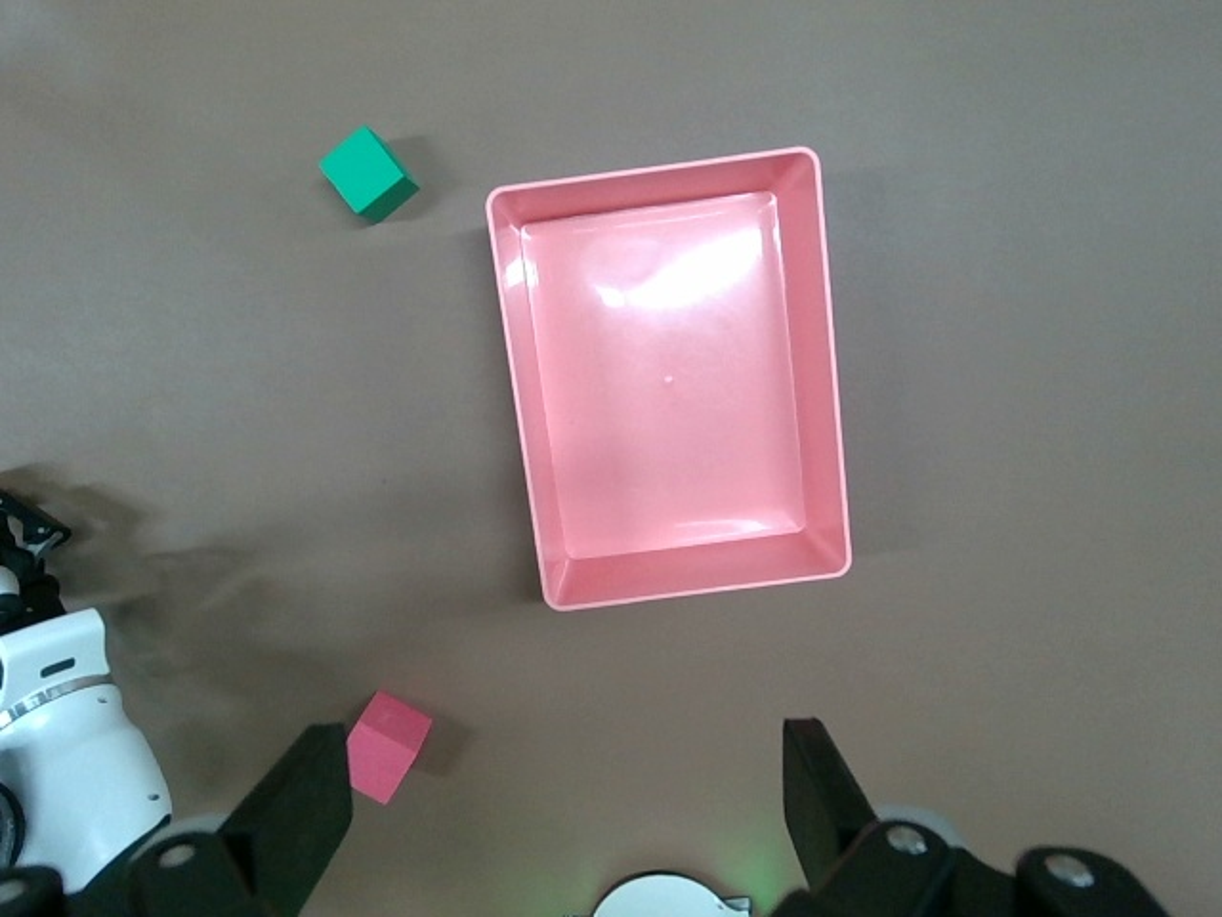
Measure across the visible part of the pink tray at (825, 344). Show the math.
True size ≈ 32.5 cm
Opposite edges: (650, 169), (706, 593)
Size in pixels = √((706 − 650)² + (593 − 169)²) = 428 px
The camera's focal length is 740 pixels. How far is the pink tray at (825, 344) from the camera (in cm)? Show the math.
Distance = focal length × true size ÷ size in pixels = 740 × 32.5 ÷ 428 = 56.2 cm
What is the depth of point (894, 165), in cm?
61.1
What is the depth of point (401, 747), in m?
0.646
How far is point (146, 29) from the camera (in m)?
0.597
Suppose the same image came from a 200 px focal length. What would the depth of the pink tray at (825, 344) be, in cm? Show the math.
Distance = focal length × true size ÷ size in pixels = 200 × 32.5 ÷ 428 = 15.2 cm
